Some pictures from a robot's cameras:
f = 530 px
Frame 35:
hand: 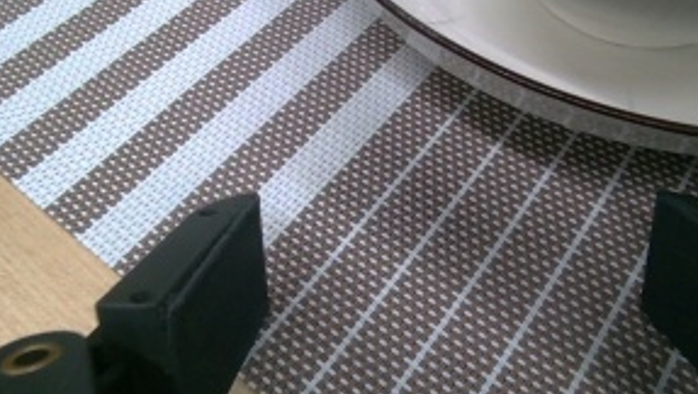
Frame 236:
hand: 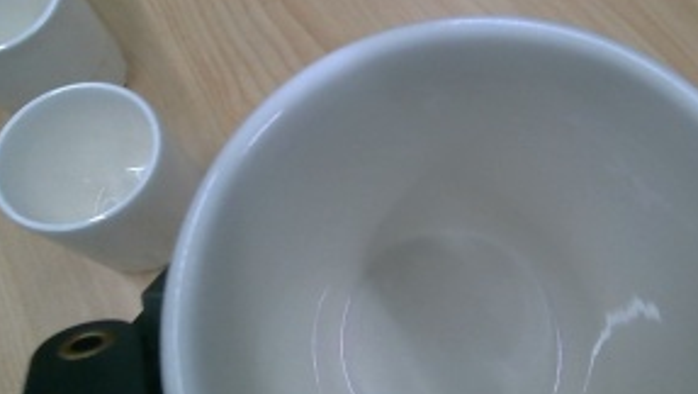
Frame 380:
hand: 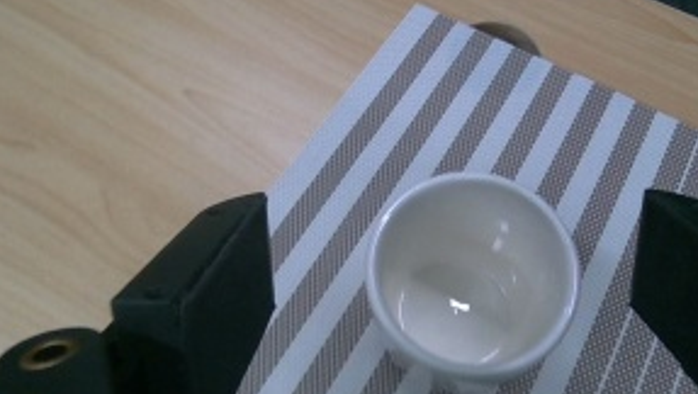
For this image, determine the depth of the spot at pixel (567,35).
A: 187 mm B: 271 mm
B

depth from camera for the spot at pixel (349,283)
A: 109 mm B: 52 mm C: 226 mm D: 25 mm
C

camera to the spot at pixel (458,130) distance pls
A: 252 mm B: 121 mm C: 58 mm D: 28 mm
A

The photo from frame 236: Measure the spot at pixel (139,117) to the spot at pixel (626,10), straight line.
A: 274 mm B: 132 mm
A

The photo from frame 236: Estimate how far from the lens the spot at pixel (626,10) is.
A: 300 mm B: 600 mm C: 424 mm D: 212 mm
A

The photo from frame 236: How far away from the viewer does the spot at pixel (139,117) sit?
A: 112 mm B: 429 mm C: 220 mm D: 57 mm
C

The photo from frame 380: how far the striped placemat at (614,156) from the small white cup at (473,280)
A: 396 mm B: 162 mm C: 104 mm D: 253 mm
C

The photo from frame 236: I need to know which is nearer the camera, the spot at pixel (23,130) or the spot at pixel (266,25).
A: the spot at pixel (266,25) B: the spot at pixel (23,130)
B

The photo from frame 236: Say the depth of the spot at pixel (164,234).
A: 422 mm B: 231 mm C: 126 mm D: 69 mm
B

